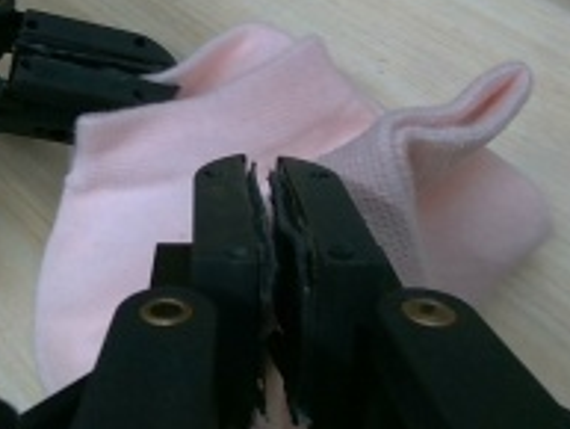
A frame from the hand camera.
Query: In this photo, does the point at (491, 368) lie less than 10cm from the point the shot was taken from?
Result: Yes.
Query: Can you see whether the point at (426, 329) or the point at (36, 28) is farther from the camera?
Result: I'd go with the point at (36, 28).
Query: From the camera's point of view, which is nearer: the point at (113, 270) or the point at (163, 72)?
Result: The point at (113, 270) is nearer the lens.
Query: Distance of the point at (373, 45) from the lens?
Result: Estimated at 17.4cm.
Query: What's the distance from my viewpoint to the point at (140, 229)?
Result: Maybe 13.1cm.
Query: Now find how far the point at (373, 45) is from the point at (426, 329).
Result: Approximately 11.9cm.
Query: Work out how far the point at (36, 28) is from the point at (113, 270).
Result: It's about 6.3cm.
